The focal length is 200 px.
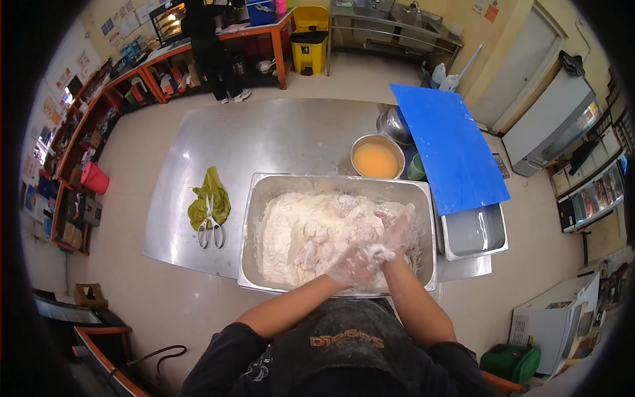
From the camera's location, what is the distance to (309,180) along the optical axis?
1.894 feet

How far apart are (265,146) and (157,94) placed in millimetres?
3053

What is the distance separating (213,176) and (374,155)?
59.9 centimetres

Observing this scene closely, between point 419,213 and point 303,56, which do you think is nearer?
point 419,213

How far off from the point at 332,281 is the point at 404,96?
74.0 cm

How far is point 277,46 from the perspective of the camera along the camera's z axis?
5.125 feet

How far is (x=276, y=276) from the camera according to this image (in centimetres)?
54.5

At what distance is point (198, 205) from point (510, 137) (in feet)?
11.518

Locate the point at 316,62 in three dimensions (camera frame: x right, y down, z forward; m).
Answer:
(-0.170, -1.629, 2.045)

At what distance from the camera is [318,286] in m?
0.367

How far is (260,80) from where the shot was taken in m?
1.949

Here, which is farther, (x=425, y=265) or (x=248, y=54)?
(x=248, y=54)

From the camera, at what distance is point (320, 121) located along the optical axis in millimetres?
832

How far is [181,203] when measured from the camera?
2.155ft

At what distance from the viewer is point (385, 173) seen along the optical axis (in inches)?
25.94

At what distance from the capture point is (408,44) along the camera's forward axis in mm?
1710

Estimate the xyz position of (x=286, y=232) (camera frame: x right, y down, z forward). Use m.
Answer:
(-0.123, 0.094, 0.558)

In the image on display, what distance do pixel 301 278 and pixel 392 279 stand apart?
0.915 feet

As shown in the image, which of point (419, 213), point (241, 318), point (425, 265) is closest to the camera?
point (241, 318)

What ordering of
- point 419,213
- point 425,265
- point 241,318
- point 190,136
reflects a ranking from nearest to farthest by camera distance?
point 241,318, point 425,265, point 419,213, point 190,136

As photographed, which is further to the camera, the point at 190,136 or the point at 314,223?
the point at 190,136

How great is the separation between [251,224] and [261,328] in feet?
1.006

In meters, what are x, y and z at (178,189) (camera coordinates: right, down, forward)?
(-0.633, -0.039, 0.676)
